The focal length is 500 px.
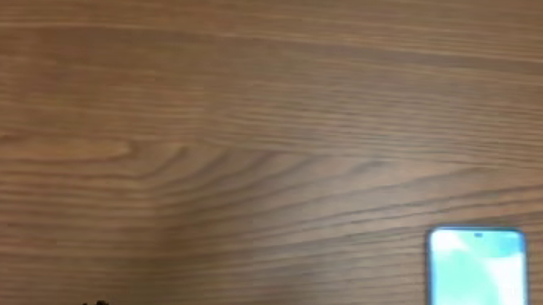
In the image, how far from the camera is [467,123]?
0.381 metres

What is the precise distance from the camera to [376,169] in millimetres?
375

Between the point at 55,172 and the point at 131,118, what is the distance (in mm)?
63

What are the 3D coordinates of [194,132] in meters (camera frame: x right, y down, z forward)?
(-0.055, -0.014, 0.383)

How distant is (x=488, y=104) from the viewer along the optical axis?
384 millimetres

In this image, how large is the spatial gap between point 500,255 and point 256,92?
0.729 feet

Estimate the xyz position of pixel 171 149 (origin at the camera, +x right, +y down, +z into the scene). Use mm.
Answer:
(-71, -2, 380)

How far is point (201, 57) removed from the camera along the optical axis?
0.395 meters

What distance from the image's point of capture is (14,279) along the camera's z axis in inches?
14.31

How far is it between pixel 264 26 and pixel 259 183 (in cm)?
12.4

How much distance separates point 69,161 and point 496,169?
318mm

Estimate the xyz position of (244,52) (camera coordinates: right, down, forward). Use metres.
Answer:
(-0.019, -0.077, 0.395)

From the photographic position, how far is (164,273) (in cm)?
36.2

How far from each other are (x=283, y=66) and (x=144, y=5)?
4.52 inches

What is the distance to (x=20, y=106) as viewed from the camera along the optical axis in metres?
0.389

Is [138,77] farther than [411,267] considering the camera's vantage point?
Yes

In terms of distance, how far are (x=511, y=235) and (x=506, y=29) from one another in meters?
0.174

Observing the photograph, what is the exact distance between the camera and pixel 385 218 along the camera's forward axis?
36.7 cm

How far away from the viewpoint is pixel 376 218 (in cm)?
36.7

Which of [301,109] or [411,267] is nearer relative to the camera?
[411,267]
